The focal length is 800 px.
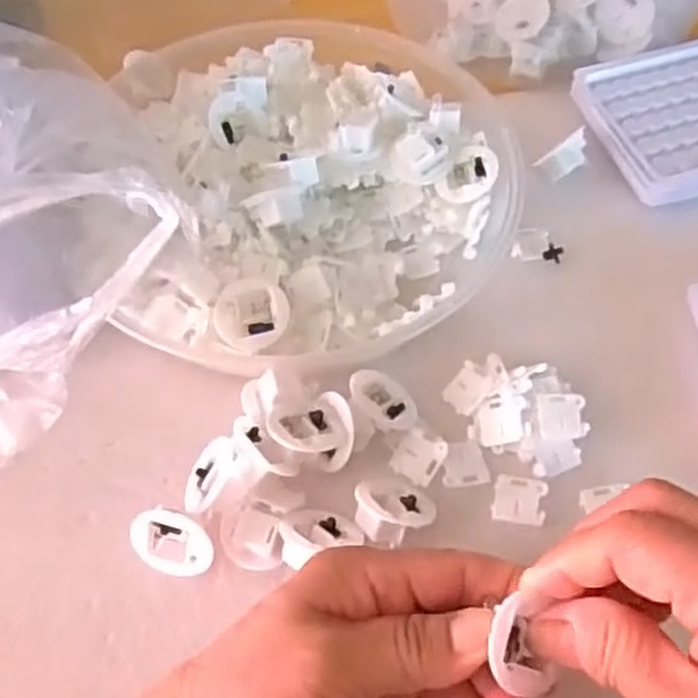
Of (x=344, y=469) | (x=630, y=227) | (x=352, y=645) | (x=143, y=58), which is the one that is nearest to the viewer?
(x=352, y=645)

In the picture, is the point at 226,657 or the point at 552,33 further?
the point at 552,33

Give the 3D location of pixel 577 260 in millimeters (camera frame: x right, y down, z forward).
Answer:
(114, -44, 402)

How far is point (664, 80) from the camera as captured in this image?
454mm

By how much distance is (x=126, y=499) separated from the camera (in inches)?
13.41

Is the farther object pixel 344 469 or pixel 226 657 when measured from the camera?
pixel 344 469

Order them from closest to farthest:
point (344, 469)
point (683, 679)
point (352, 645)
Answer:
point (683, 679), point (352, 645), point (344, 469)

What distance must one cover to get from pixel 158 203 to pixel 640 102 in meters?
0.307

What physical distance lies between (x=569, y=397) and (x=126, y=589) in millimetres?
201

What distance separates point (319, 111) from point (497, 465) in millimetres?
210

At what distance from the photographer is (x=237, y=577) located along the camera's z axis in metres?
0.325

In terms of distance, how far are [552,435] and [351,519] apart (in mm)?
93

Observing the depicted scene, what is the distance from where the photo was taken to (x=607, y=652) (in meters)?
0.233

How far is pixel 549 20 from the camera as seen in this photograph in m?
0.478

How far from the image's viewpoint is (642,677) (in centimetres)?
22.3

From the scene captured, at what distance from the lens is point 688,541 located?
21.9cm

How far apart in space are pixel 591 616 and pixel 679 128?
0.294 metres

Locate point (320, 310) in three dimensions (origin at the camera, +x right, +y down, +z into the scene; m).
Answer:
(-0.013, -0.018, 0.366)

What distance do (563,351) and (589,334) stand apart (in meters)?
0.016

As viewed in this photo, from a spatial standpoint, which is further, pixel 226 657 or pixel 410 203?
pixel 410 203

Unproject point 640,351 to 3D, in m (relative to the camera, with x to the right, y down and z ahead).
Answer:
(0.135, 0.001, 0.374)

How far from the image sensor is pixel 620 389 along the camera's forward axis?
366mm

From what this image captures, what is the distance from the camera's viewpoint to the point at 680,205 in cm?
40.9
